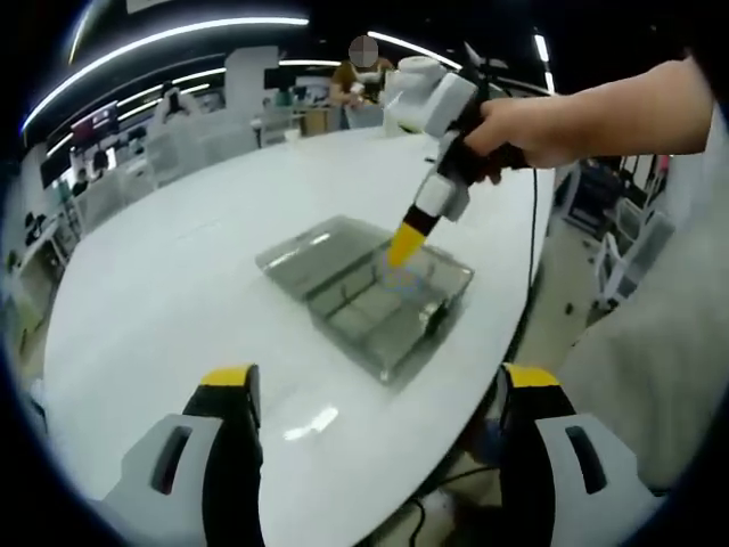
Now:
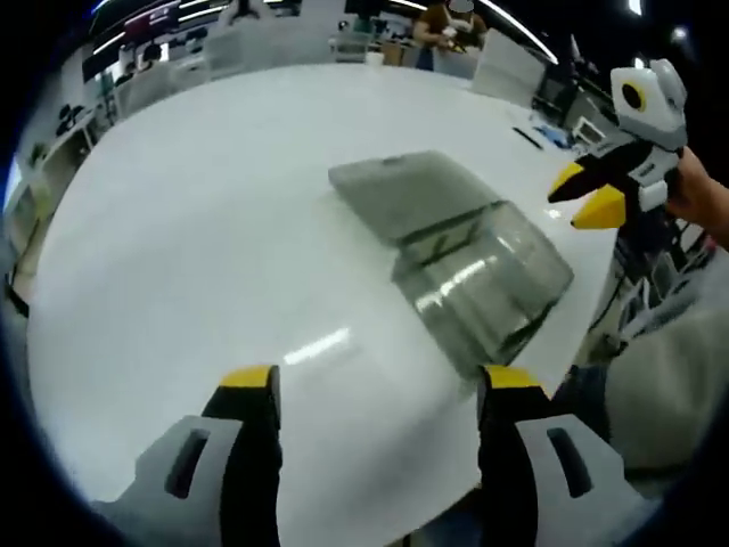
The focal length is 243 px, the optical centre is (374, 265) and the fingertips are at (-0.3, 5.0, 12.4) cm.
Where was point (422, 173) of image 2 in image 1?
[328, 238]
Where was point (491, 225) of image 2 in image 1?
[387, 261]
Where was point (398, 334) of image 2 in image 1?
[326, 367]
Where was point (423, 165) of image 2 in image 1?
[328, 231]
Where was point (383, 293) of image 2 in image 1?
[309, 342]
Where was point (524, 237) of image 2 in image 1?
[422, 260]
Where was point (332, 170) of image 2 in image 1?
[257, 257]
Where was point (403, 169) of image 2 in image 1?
[313, 239]
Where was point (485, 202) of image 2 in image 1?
[372, 247]
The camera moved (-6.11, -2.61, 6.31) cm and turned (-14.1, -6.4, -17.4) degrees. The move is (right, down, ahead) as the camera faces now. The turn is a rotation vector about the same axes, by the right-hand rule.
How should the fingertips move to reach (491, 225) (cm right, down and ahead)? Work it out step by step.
Match in image 1: (387, 261)
Lens distortion: too large to triangulate
Depth ≈ 25.5 cm
Right of the camera ≈ 13.5 cm
Down from the camera ≈ -4.6 cm
Offset = (right, down, depth) − fingertips = (13.5, -4.6, 25.5) − (-0.3, 5.0, 12.4) = (13.8, -9.6, 13.1) cm
Between the fingers? no
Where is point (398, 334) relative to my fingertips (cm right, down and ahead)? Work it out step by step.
Match in image 1: (326, 367)
Lens distortion: too large to triangulate
Depth ≈ 18.2 cm
Right of the camera ≈ 1.8 cm
Down from the camera ≈ 5.4 cm
Offset = (right, down, depth) − fingertips = (1.8, 5.4, 18.2) − (-0.3, 5.0, 12.4) = (2.1, 0.4, 5.8) cm
Between the fingers? no
